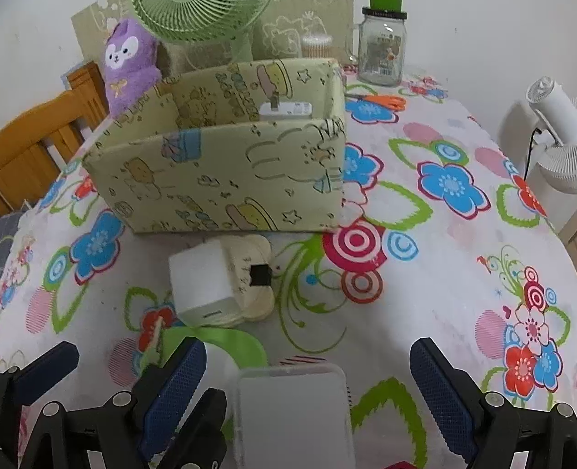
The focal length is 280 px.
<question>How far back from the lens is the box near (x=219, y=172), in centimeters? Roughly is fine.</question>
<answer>17 cm</answer>
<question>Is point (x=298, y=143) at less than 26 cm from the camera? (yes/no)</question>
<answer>yes</answer>
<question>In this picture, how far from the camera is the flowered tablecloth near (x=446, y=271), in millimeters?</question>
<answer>189 mm</answer>
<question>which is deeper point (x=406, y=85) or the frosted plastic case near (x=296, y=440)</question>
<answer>point (x=406, y=85)</answer>
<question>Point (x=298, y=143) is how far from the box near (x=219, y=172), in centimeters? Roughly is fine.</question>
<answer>5 cm</answer>
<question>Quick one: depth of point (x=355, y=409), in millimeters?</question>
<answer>138 mm</answer>
